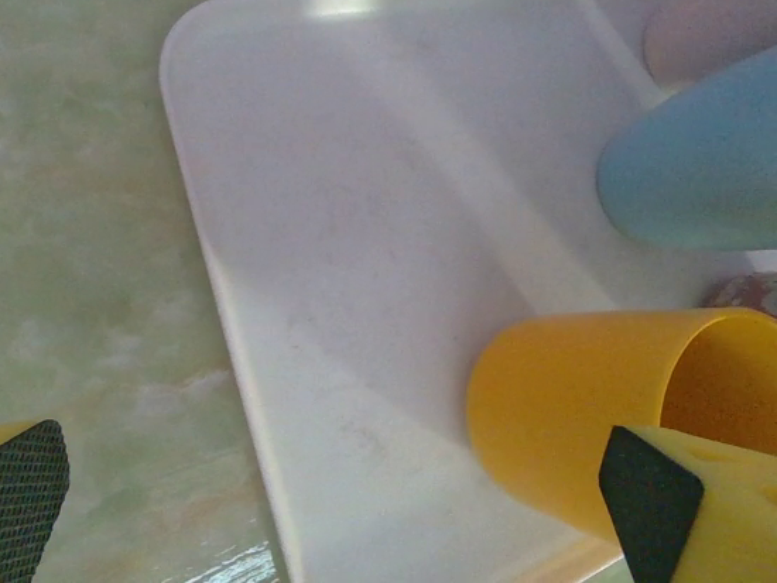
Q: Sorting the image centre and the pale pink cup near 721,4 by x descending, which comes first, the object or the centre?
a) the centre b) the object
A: b)
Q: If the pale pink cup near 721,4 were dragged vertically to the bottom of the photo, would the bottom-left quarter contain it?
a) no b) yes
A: a)
